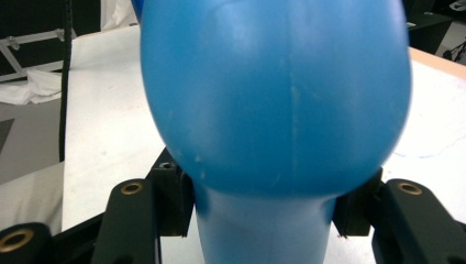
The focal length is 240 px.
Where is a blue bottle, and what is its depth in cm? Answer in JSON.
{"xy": [277, 81], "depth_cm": 4.2}
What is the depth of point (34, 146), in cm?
123.8
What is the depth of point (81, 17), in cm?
153.4
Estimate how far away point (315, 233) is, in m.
0.074
